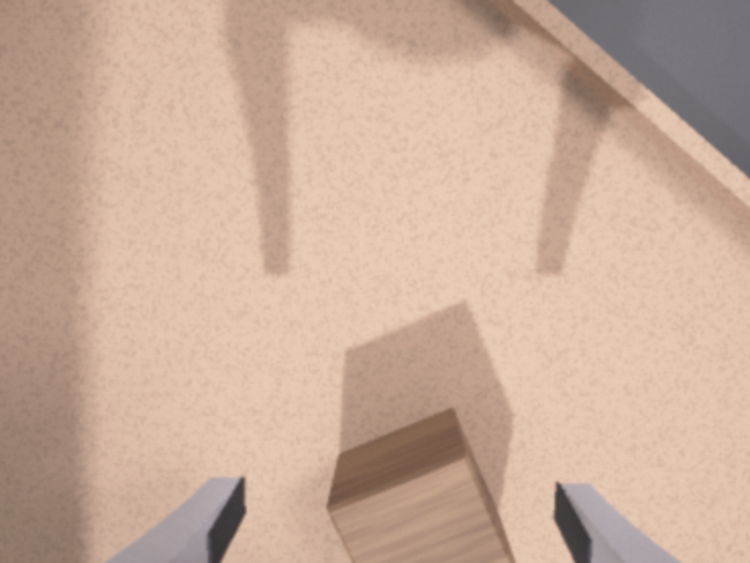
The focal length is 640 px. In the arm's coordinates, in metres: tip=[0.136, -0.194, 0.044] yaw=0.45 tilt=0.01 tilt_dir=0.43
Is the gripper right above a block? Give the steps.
Block: at (420, 521)
Spot straight below the gripper: (398, 418)
Offset right in the image ≈ 0.006 m
Offset up in the image ≈ -0.014 m
Image right, in the arm's axes = (cos(yaw), sin(yaw)) = (cos(0.45), sin(0.45)) = (0.900, 0.435)
Image up, in the arm's axes = (-sin(yaw), cos(yaw)) = (-0.435, 0.900)
Move = offset right × image right + offset up × image up = 0.006 × (0.900, 0.435) + (-0.014) × (-0.435, 0.900) = (0.011, -0.010) m
New position = tip + move = (0.136, -0.194) + (0.011, -0.010) = (0.147, -0.204) m
Distance to move = √(0.011² + (-0.010)²) = 0.015 m
Lined up (within 0.02 m)? 0.015 < 0.02, so yes
